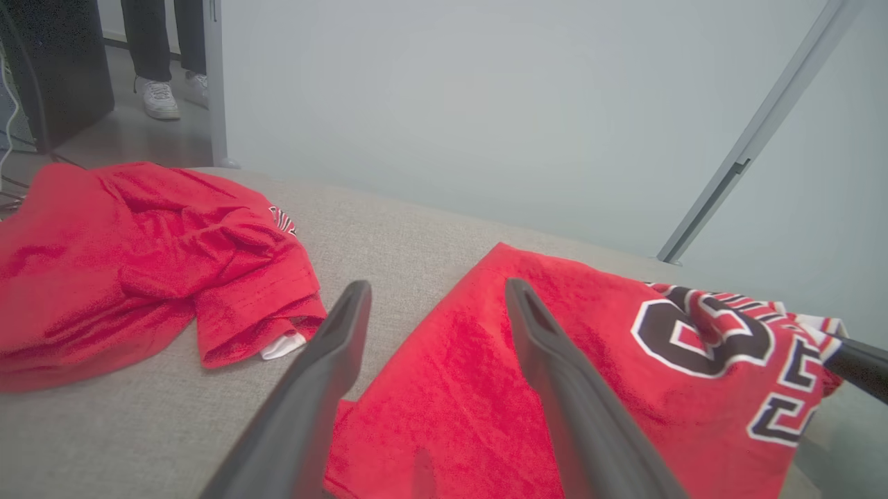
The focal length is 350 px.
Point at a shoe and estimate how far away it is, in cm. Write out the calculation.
Pixel: (161, 108)
Endpoints: (161, 82), (161, 119)
Size in pixels = 119 − 82 = 37 px
True size ≈ 14.6 cm
Depth = focal length × true size ÷ size in pixels = 350 × 14.6 ÷ 37 = 138.1 cm
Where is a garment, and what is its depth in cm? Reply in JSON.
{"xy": [467, 435], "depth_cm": 16.3}
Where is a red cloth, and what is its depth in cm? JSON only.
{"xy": [146, 244], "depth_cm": 19.5}
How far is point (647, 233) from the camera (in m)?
0.773
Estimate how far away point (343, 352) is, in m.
0.078
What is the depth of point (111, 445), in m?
0.132
